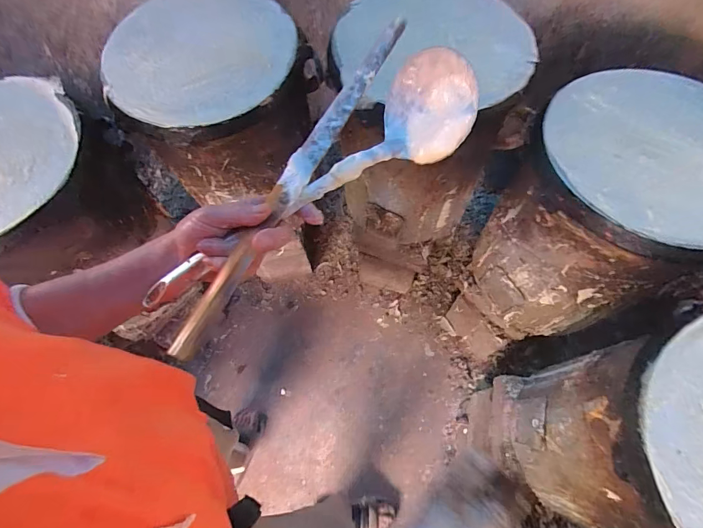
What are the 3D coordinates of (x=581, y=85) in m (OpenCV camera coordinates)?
(0.416, -0.322, 0.694)

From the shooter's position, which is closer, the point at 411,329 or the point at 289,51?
the point at 289,51

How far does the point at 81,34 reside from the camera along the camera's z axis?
1.119 metres

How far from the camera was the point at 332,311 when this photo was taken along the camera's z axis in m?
1.403

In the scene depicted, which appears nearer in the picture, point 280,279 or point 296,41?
point 296,41

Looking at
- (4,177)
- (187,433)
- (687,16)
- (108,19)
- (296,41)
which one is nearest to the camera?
(187,433)

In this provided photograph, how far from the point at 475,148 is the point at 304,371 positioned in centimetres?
90.1

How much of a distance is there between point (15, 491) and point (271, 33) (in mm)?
798

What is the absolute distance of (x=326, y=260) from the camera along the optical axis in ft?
4.868

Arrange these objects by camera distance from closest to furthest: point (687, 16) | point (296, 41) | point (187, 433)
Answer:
point (187, 433) < point (296, 41) < point (687, 16)

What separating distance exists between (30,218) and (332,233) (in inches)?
38.91

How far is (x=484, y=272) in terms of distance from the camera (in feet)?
3.188

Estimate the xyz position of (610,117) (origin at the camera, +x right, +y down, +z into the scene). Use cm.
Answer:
(44.4, -25.2, 65.8)

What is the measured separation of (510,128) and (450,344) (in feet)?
2.531

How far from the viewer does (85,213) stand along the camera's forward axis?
27.90 inches

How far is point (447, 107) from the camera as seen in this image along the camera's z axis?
32.8cm

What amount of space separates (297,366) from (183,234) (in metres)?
1.055

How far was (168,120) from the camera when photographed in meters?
0.681

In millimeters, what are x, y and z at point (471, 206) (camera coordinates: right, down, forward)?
(449, -217, 1435)

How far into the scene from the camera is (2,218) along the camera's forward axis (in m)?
0.609

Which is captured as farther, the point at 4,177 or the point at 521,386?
the point at 521,386

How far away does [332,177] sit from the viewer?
34.0cm

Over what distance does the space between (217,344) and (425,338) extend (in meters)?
0.738
